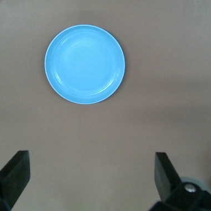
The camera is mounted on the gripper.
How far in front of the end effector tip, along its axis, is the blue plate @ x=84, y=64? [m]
Approximately 0.393 meters.
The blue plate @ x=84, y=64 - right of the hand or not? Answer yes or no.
No.
